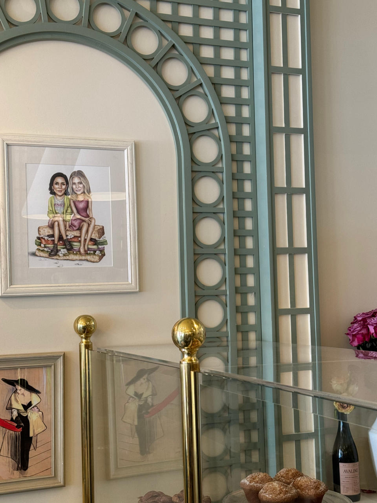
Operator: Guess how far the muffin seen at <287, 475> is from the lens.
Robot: 83.1in.
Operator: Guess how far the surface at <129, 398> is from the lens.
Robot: 107.4in.
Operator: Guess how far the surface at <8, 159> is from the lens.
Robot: 122.8in.
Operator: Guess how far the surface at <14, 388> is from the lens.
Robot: 121.6in.
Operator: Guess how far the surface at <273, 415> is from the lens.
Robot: 84.1in.
